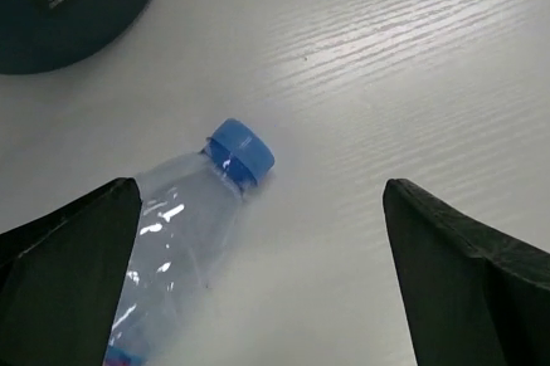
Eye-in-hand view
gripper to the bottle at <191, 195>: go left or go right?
Left.

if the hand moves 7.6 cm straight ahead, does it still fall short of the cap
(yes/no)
No.

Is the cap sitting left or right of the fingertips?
Left.

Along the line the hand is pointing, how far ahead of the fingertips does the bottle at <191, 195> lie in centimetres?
5.0 cm.

